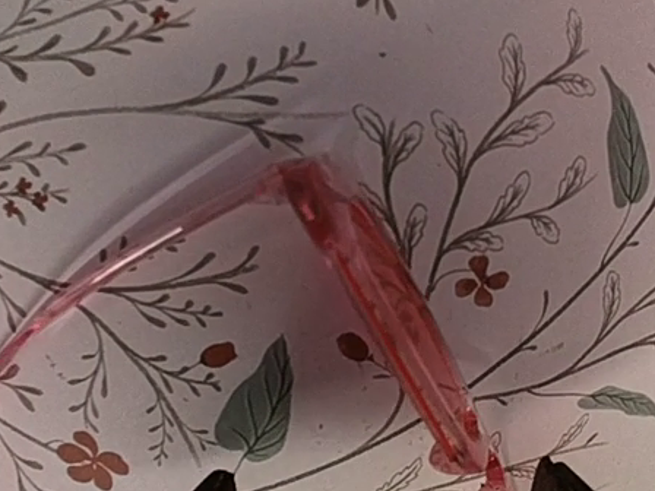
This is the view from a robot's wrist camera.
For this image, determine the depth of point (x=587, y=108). 10.6 cm.
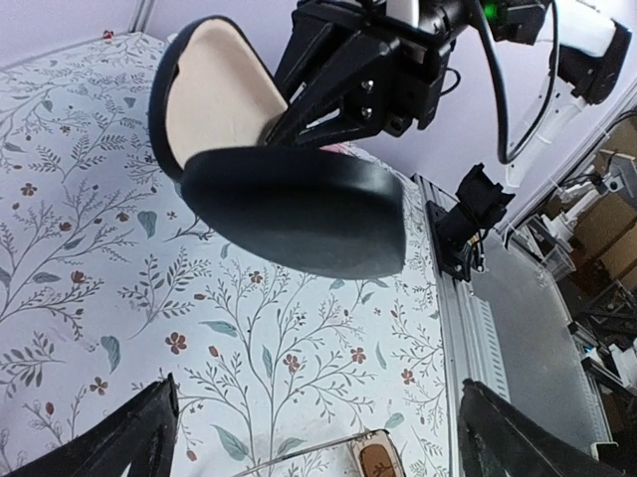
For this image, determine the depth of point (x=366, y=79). 15.9 cm.
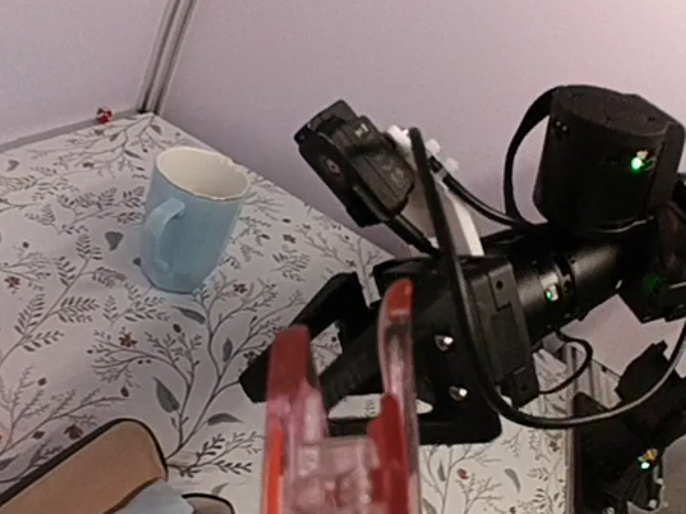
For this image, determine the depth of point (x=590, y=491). 44.1 cm.
